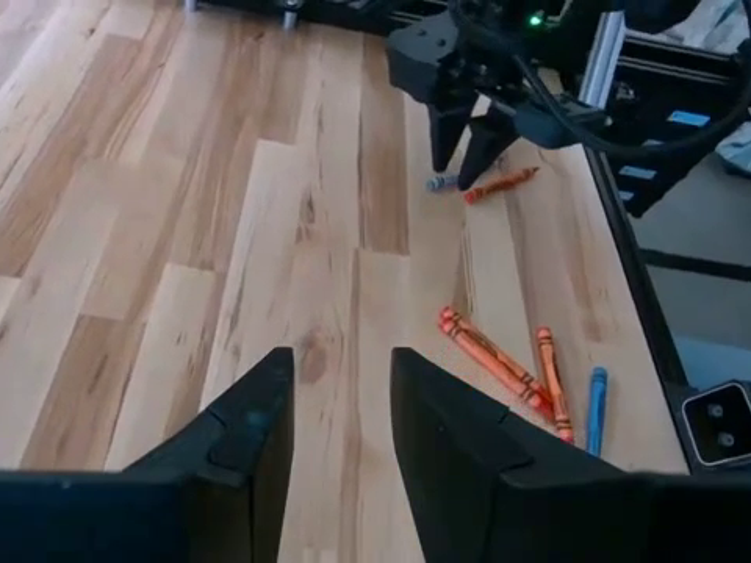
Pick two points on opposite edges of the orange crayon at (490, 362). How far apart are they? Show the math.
True size ≈ 9.4 cm
Endpoints: (442, 321), (553, 416)
Size in the image = √((553 - 442)² + (416 - 321)²) = 146 px
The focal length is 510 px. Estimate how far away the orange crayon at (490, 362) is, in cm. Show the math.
Depth = focal length · true size / size in the image = 510 · 9.4 / 146 = 32.8 cm
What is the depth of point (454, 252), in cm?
39.9
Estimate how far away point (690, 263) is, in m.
1.61
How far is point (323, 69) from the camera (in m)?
0.51
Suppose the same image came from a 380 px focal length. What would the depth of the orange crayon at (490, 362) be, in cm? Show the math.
Depth = focal length · true size / size in the image = 380 · 9.4 / 146 = 24.5 cm
